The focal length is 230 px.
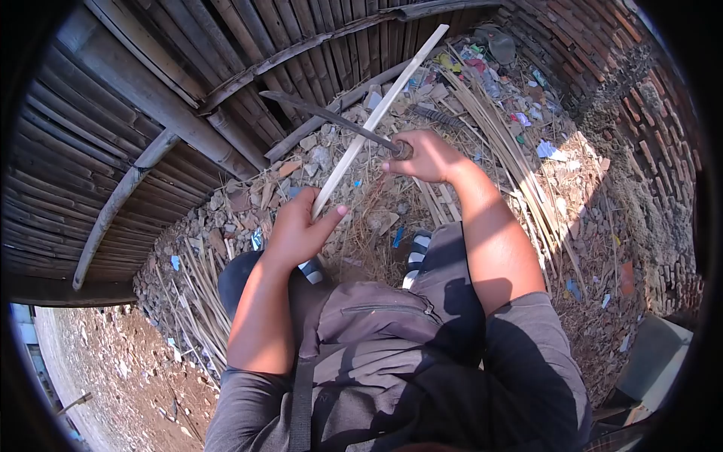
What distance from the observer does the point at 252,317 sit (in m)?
0.280

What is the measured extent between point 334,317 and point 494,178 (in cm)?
74.7

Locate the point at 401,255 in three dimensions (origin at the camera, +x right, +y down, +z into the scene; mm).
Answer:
(146, 112, 767)

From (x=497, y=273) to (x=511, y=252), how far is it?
3.5cm

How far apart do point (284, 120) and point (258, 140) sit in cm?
13.9

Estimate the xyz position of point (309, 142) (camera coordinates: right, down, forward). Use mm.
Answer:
(-168, -278, 755)

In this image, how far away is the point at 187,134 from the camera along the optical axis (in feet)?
1.410

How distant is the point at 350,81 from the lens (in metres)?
0.732

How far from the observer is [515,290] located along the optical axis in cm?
26.0

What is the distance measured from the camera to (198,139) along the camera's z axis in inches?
18.46

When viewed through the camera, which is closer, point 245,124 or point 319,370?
point 319,370

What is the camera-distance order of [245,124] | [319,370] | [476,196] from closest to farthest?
[476,196], [319,370], [245,124]

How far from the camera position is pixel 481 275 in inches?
11.57

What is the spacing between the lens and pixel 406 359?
0.962 feet

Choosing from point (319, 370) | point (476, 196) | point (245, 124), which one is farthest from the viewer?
point (245, 124)

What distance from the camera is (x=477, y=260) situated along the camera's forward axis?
0.984 feet

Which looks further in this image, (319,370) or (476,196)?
(319,370)

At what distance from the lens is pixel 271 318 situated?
288mm

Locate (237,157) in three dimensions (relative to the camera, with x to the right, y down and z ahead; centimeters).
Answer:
(-37.7, -20.4, 63.4)

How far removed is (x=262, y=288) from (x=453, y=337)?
1.037ft

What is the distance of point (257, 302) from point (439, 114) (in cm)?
80.7

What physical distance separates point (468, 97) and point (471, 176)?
0.732 m
